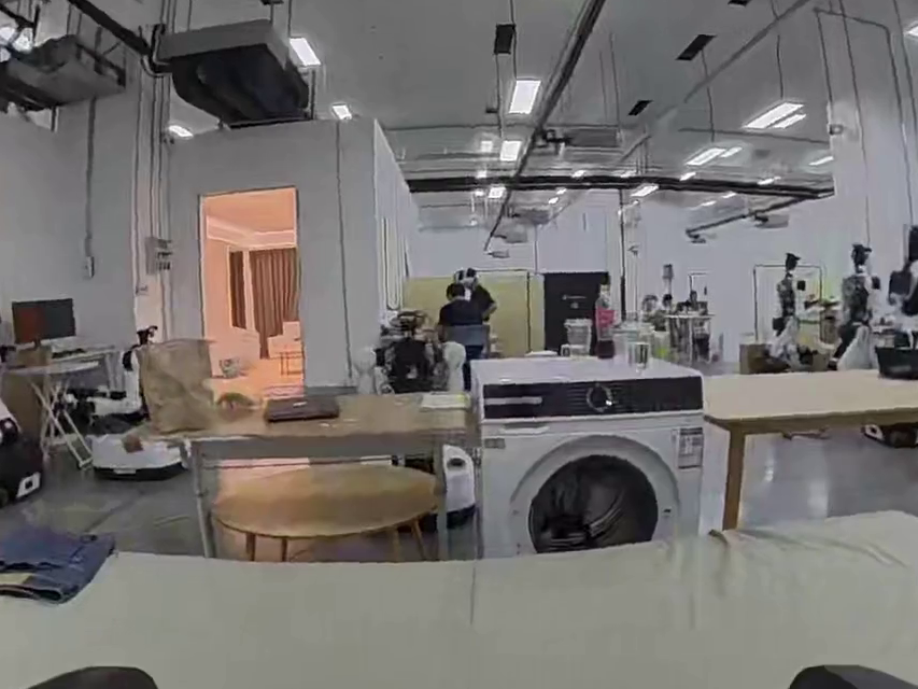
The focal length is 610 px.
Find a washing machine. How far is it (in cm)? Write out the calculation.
Position in the image: (595, 445)
Edges: (482, 458), (703, 448)
Size in pixels = √((703 - 482)² + (458 - 448)²) = 221 px
True size ≈ 57.2 cm
Distance from the camera = focal length × true size / size in pixels = 610 × 57.2 / 221 = 157.9 cm
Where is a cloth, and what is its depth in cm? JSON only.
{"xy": [50, 565], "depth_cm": 90.3}
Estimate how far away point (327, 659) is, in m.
0.756
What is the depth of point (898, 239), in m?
5.280
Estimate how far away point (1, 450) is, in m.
2.901
